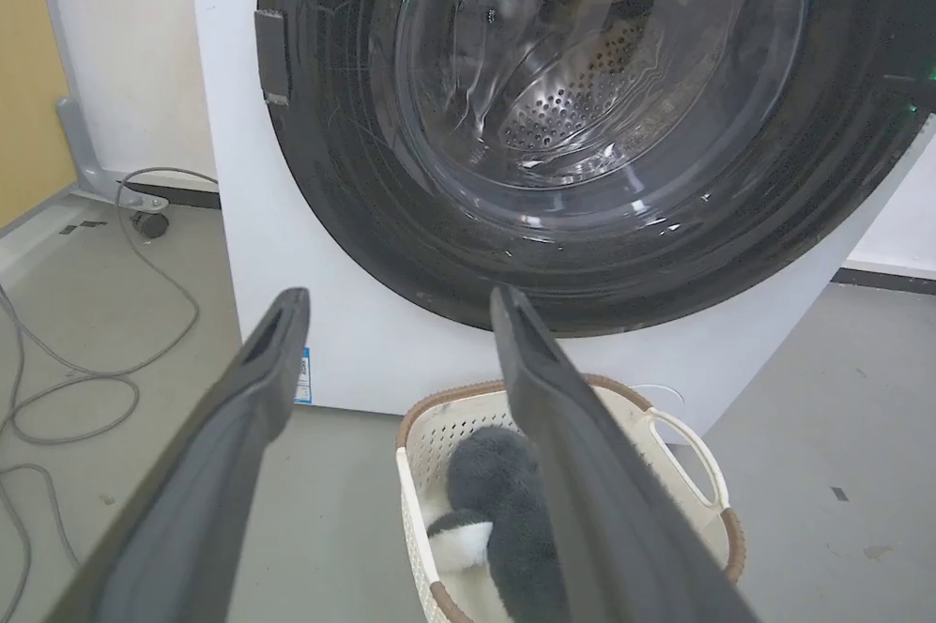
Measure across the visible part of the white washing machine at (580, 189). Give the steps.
Physical size ≈ 60.8 cm
Edge pixels: (221, 189), (893, 189)
Apparent size = 893 − 221 = 672 px
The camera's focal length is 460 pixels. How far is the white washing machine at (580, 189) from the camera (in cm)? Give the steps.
Depth = focal length × physical size ÷ apparent size = 460 × 60.8 ÷ 672 = 41.6 cm
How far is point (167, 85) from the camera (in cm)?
91.6
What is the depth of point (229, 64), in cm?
36.0
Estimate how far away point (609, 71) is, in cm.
38.7
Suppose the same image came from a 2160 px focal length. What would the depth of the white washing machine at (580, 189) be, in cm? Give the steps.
Depth = focal length × physical size ÷ apparent size = 2160 × 60.8 ÷ 672 = 195.4 cm
